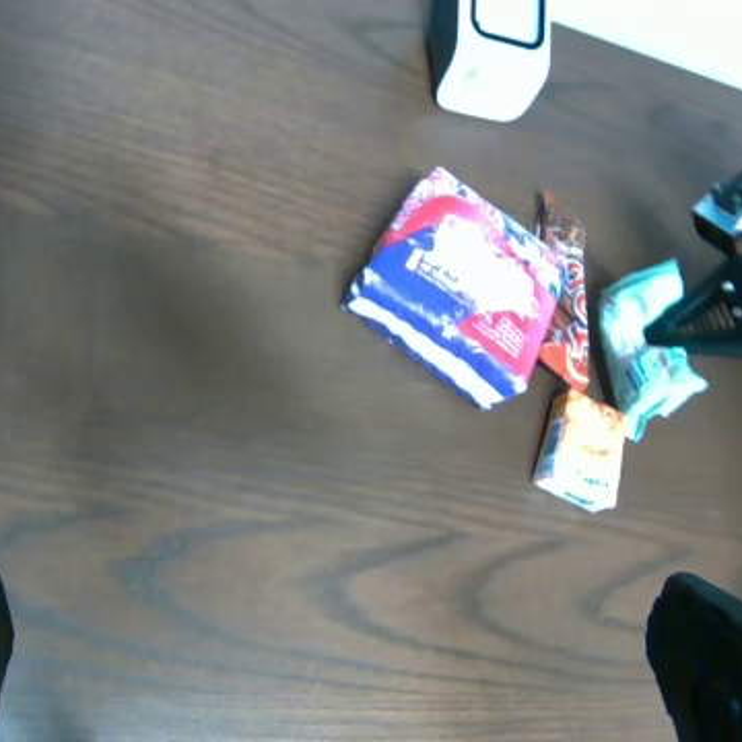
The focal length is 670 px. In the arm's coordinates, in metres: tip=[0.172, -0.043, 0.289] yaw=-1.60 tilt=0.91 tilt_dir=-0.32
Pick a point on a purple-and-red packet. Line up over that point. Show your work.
Purple-and-red packet: pixel (458, 281)
Spot straight below the gripper: (127, 642)
Error right in the picture ≈ 0.189 m
Error up in the picture ≈ 0.235 m
Picture right, in the arm's axes = (cos(yaw), sin(yaw)) = (cos(-1.60), sin(-1.60)) = (-0.029, -1.000)
Picture up, in the arm's axes = (-sin(yaw), cos(yaw)) = (1.000, -0.029)
Move = error right * picture right + error up * picture up = 0.189 * (-0.029, -1.000) + 0.235 * (1.000, -0.029) = (0.230, -0.196) m
Goal = tip + move = (0.172, -0.043) + (0.230, -0.196) = (0.402, -0.239) m
Length of the move = sqrt(0.230^2 + (-0.196)^2) = 0.302 m
Already lined up (within 0.02 m)? 0.302 >= 0.02, so no
